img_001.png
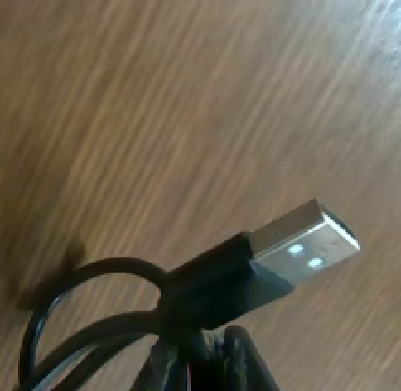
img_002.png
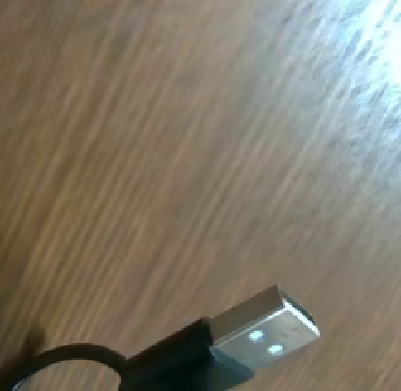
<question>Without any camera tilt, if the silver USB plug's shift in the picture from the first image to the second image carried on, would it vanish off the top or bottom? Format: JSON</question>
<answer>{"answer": "bottom"}</answer>
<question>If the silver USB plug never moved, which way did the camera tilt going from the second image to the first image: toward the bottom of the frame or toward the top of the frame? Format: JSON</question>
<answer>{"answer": "toward the bottom of the frame"}</answer>
